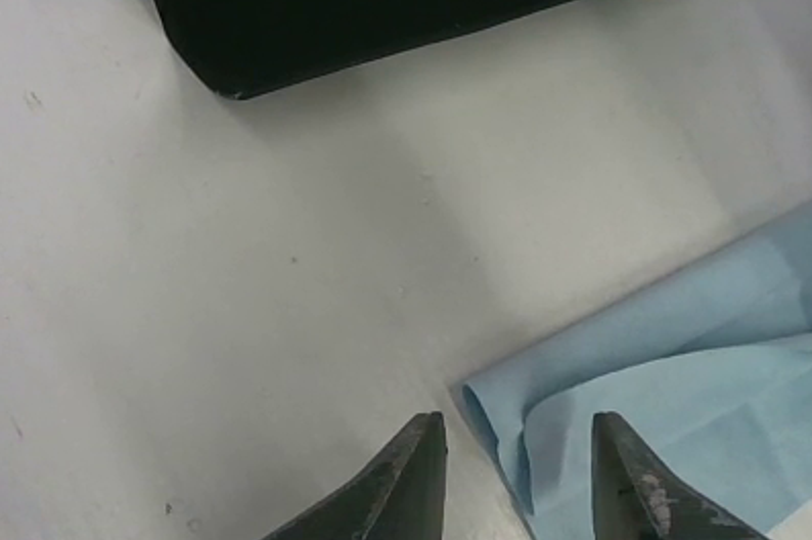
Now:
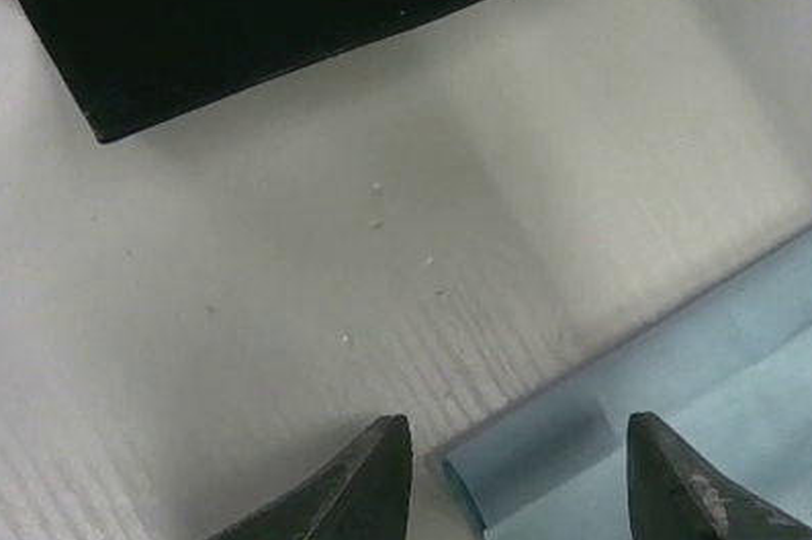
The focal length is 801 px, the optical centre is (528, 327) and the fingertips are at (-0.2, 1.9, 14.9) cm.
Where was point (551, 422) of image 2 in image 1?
[557, 361]
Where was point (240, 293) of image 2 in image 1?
[316, 250]
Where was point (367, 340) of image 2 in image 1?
[416, 292]
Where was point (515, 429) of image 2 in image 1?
[527, 363]
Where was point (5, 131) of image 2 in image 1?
[144, 115]
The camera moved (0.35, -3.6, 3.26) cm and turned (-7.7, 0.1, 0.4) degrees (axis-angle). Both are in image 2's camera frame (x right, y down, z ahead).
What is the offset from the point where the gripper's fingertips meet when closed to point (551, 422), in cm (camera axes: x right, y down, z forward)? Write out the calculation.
Same point in image 1: (557, 361)
Lens distortion: small
Corrected for the turn = (557, 361) rotated by (7.7, -0.1, -0.4) degrees = (556, 253)
Parallax in y = 253 − 422 = -169 px
Pixels from centre = 253 − 327 = -74 px
Depth = (focal length × move down − pixels from centre × move ahead) ÷ parallax = (801 × (-3.6) − (-74) × 3.26) ÷ (-169) = (-2883.6 − (-241.24)) ÷ (-169) = -2642.36 ÷ (-169) = 15.6 cm
Right of the camera = (x − centre x) × depth ÷ focal length = (551 − 528) × 15.6 ÷ 801 = 0.4 cm
Down from the camera = (y − centre y) × depth ÷ focal length = (422 − 327) × 15.6 ÷ 801 = 1.9 cm
From the fingertips = (right, down, depth) − fingertips = (0.4, 1.9, 15.6) − (-0.2, 1.9, 14.9) = (0.6, 0.0, 0.7) cm
Between the fingers? yes
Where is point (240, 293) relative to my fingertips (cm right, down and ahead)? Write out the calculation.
Same point in image 1: (316, 250)
Lens distortion: small
Corrected for the turn = (316, 250) rotated by (7.7, -0.1, -0.4) degrees = (309, 141)
Parallax in y = 141 − 293 = -152 px
Pixels from centre = 141 − 327 = -186 px
Depth = (focal length × move down − pixels from centre × move ahead) ÷ parallax = (801 × (-3.6) − (-186) × 3.26) ÷ (-152) = (-2883.6 − (-606.36)) ÷ (-152) = -2277.24 ÷ (-152) = 15.0 cm
Right of the camera = (x − centre x) × depth ÷ focal length = (240 − 528) × 15.0 ÷ 801 = -5.4 cm
Down from the camera = (y − centre y) × depth ÷ focal length = (293 − 327) × 15.0 ÷ 801 = -0.6 cm
From the fingertips = (right, down, depth) − fingertips = (-5.4, -0.6, 15.0) − (-0.2, 1.9, 14.9) = (-5.2, -2.5, 0.1) cm
Between the fingers? no
